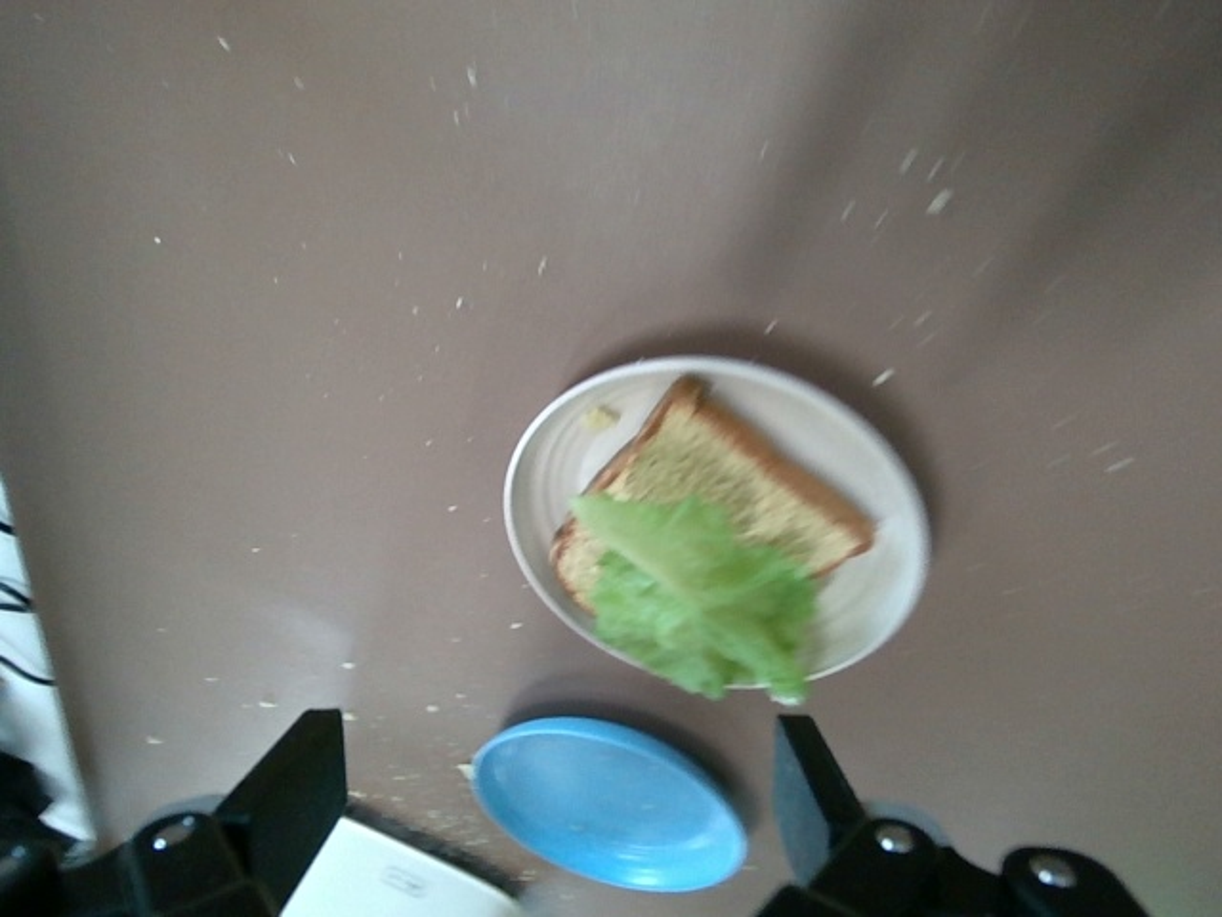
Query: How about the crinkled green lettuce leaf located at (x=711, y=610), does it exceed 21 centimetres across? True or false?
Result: False
